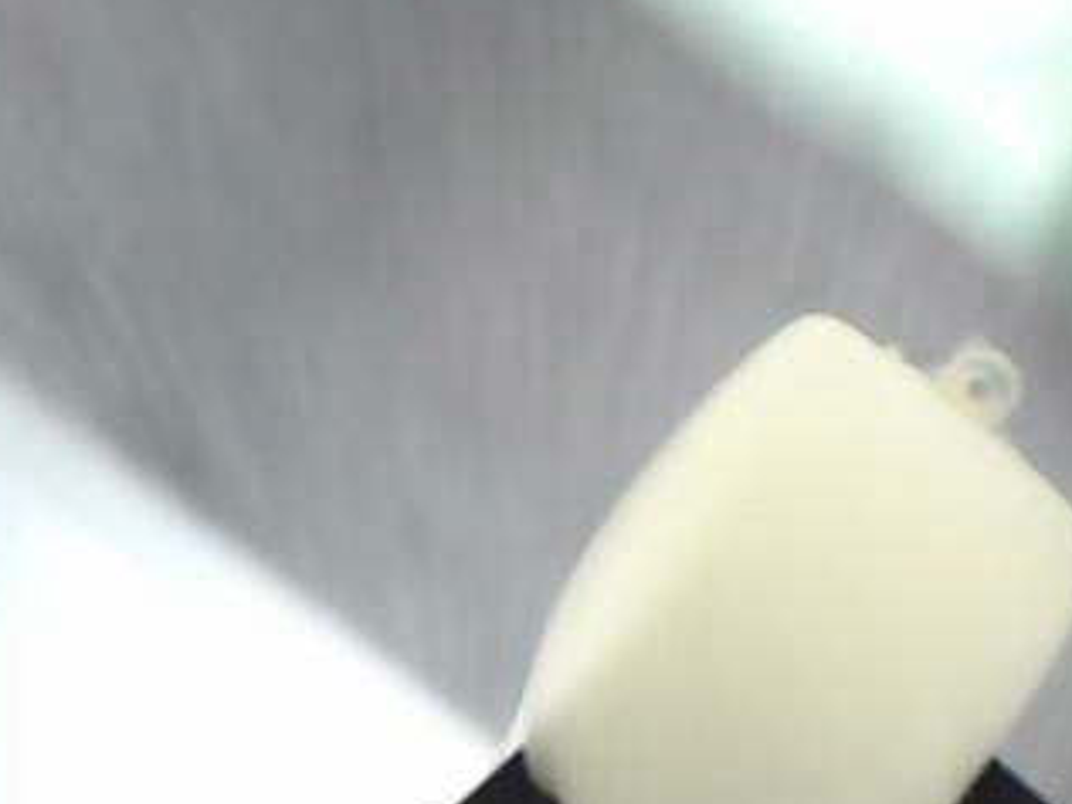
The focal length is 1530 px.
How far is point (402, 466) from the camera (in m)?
0.290
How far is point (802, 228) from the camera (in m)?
0.263
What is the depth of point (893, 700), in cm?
10.4
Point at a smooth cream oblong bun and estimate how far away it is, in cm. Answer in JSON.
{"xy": [822, 605], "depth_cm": 10.4}
